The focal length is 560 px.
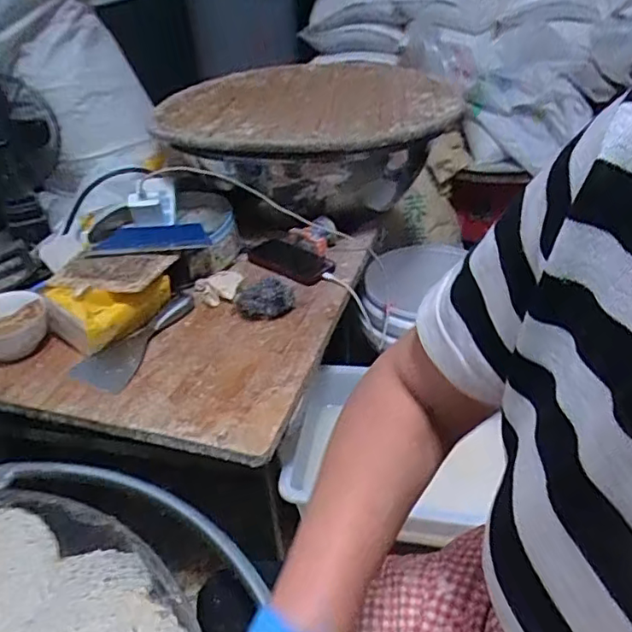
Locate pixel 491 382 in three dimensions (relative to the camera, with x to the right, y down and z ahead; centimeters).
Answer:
(10.6, 4.0, 33.9)

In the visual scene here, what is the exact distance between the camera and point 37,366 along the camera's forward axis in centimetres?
80.4

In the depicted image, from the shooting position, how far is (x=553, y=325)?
0.892ft

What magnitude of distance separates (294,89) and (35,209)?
1.951 ft

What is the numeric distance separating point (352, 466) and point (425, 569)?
0.793 ft

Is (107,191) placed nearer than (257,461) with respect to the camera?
No

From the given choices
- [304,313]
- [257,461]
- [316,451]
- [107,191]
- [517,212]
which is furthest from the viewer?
[107,191]

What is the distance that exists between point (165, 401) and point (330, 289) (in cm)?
33.4

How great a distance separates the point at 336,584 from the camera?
0.355m

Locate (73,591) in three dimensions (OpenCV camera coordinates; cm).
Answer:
(-21.7, 24.6, 50.4)

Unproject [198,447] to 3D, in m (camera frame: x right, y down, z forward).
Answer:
(-0.141, 0.157, 0.676)

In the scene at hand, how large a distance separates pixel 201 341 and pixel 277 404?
185 mm

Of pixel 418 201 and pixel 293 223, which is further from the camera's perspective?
pixel 418 201

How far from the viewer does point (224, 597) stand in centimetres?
60.8

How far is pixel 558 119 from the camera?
1.664 meters

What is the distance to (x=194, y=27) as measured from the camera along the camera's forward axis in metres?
1.353

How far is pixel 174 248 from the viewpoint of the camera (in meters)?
0.896

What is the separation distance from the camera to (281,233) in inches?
41.35

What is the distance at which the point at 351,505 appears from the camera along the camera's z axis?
0.372 meters

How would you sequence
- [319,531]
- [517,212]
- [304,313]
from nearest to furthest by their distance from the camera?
[517,212] → [319,531] → [304,313]

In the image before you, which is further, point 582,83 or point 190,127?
point 582,83

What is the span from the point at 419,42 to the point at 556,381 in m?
1.713

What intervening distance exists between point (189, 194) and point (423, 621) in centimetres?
86.3
